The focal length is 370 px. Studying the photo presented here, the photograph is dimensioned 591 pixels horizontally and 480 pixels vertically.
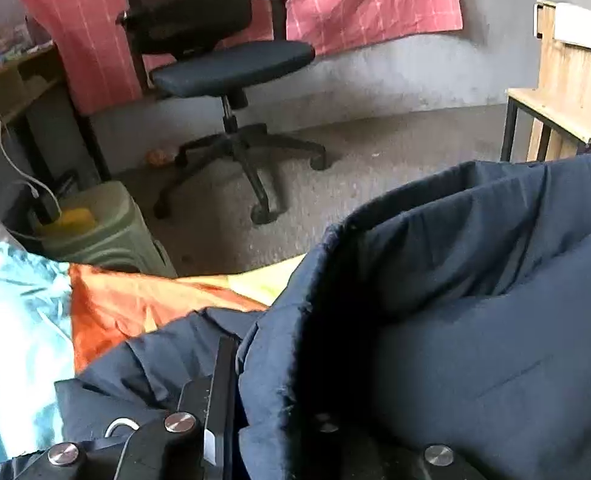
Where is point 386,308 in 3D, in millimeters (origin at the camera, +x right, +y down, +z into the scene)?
(39, 29, 156)

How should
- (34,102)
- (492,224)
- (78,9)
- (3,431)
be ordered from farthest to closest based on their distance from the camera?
(78,9)
(34,102)
(3,431)
(492,224)

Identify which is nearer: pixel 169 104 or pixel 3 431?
pixel 3 431

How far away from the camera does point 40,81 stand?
3.154 feet

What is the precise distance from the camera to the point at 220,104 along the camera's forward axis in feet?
5.096

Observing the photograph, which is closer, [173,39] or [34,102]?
[34,102]

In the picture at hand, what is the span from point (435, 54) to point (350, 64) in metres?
0.491

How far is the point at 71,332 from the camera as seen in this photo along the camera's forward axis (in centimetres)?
26.2

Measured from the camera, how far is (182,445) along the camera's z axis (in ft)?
0.226

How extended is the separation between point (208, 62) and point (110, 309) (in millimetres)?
985

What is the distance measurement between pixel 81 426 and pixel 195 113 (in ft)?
5.134

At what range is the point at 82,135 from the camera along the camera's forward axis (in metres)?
1.394

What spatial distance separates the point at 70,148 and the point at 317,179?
3.675 feet

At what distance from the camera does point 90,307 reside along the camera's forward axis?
0.320 meters

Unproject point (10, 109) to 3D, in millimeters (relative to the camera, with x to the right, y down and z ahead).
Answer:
(-747, -367, 740)

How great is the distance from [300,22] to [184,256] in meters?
1.106

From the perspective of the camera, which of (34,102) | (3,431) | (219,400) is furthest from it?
(34,102)

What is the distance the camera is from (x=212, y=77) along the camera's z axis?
3.171 ft

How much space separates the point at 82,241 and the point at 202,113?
3.394 ft

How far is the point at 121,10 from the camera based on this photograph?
1132 mm

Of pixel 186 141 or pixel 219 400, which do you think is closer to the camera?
pixel 219 400

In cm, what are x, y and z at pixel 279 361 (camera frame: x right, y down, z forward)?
(-0.4, 3.0, 8.8)

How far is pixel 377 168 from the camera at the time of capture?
146.3 centimetres
